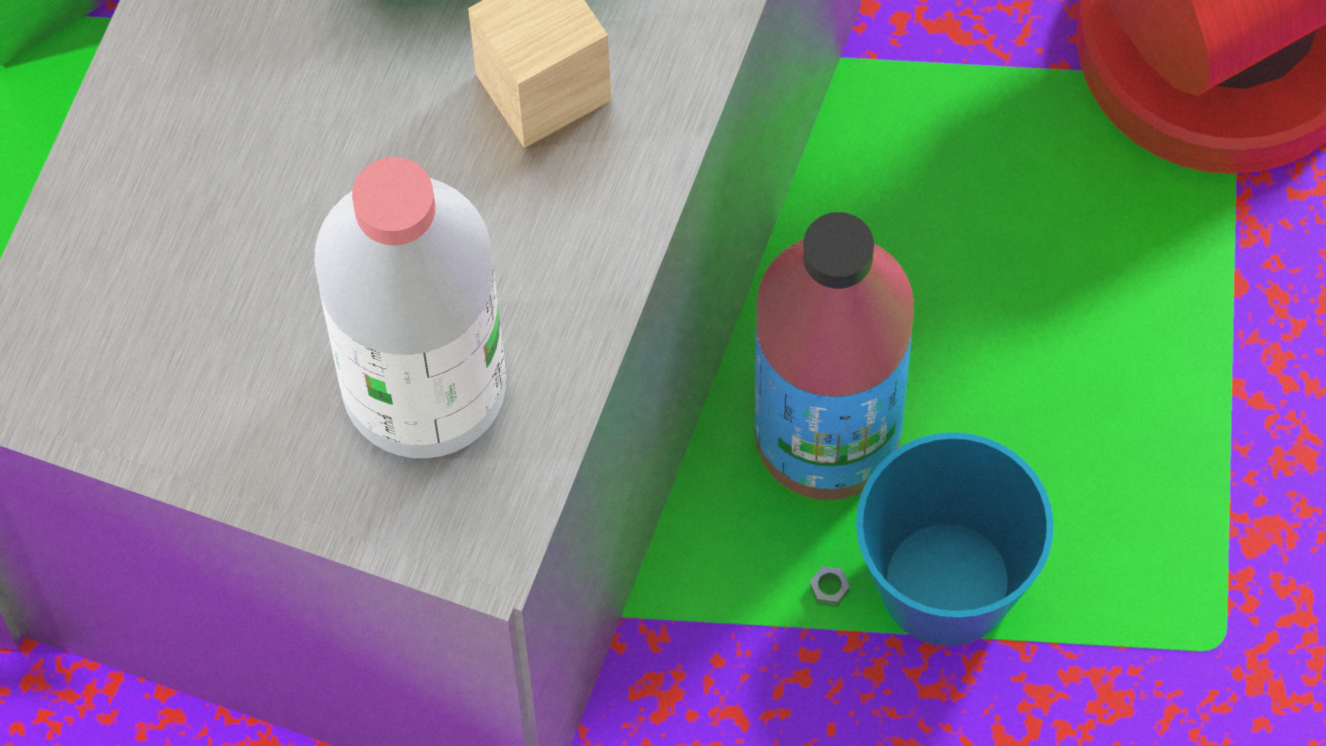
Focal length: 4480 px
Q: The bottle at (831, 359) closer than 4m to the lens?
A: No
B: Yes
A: B: Yes
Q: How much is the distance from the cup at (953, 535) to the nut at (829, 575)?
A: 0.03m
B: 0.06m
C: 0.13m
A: B: 0.06m
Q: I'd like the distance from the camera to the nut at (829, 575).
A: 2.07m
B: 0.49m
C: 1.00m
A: A: 2.07m
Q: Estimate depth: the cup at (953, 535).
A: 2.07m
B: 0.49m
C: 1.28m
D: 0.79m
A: A: 2.07m
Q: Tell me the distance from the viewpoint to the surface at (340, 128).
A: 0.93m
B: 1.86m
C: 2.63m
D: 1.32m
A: B: 1.86m
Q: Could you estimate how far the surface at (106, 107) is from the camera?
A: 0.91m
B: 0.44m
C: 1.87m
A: C: 1.87m
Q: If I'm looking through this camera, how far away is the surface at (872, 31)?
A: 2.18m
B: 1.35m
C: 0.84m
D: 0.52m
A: A: 2.18m
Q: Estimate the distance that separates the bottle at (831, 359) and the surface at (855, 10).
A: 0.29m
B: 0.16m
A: A: 0.29m
